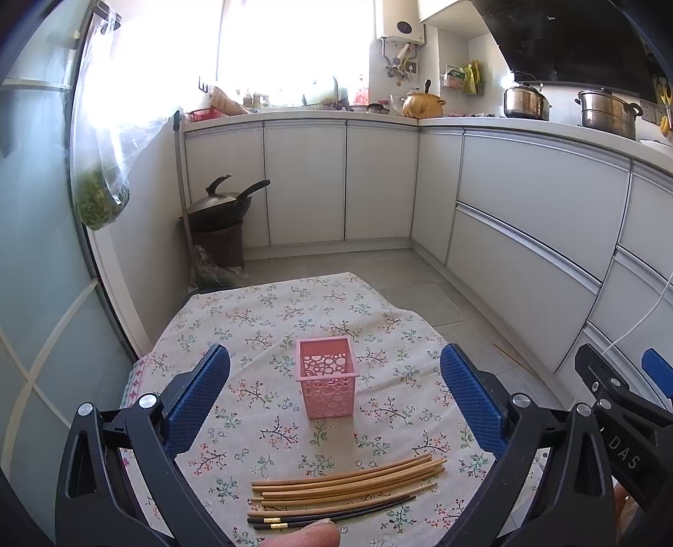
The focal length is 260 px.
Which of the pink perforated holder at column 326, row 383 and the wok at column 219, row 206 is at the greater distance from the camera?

The wok.

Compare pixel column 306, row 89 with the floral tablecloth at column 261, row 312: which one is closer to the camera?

The floral tablecloth at column 261, row 312.

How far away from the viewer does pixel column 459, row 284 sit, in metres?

About 1.101 m.

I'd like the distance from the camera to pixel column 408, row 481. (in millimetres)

About 241 mm.

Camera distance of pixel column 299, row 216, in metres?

About 1.298 m.

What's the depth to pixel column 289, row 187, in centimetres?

About 120.9 cm.

